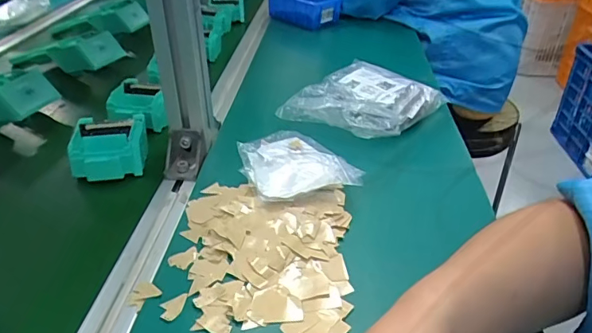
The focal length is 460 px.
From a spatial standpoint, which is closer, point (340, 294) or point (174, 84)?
point (340, 294)

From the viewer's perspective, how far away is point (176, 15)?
43.8 cm

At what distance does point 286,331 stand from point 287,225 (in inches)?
4.17

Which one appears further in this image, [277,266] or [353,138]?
[353,138]

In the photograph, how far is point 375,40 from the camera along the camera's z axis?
897 mm

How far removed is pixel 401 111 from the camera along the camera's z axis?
0.561 m

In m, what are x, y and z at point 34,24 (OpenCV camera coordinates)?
(-0.536, -0.291, 0.937)

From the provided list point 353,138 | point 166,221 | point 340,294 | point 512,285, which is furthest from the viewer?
point 353,138

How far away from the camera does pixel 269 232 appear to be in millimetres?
411

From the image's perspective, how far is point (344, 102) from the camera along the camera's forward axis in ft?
1.798

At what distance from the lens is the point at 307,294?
360 mm

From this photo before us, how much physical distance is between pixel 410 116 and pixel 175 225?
1.030ft

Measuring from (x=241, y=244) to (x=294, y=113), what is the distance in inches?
8.45

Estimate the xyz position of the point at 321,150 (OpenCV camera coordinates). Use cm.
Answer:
(2.9, -1.8, 51.8)

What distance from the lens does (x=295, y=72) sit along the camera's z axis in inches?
35.01

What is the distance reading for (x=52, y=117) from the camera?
2.051 feet

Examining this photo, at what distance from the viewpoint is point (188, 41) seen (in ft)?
1.481

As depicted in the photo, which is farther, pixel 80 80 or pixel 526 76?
pixel 526 76

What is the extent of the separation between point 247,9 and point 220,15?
0.441 feet

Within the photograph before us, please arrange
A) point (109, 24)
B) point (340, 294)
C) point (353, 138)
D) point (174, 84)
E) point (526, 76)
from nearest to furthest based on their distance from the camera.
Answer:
1. point (340, 294)
2. point (174, 84)
3. point (353, 138)
4. point (109, 24)
5. point (526, 76)

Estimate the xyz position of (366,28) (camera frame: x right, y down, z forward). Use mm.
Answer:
(140, -275, 911)

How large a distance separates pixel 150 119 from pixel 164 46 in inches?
5.15

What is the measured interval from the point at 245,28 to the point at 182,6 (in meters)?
0.548
